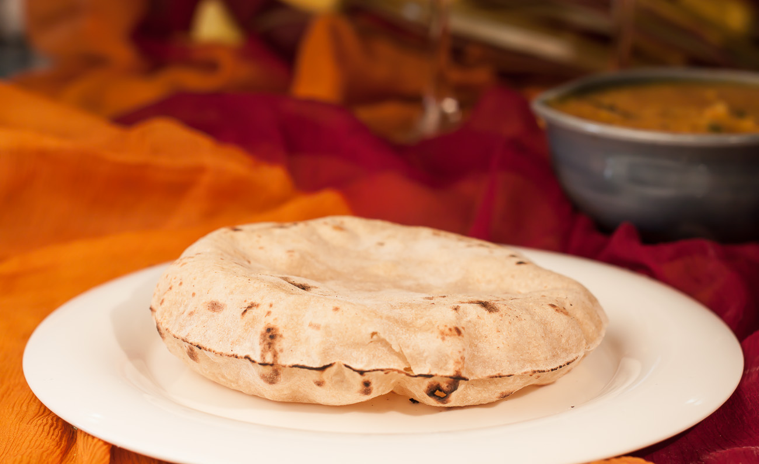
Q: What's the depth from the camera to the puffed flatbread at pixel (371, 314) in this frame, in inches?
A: 16.0 inches.
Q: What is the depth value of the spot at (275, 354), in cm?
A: 39.9 centimeters, roughly.
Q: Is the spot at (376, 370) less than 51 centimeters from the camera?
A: Yes
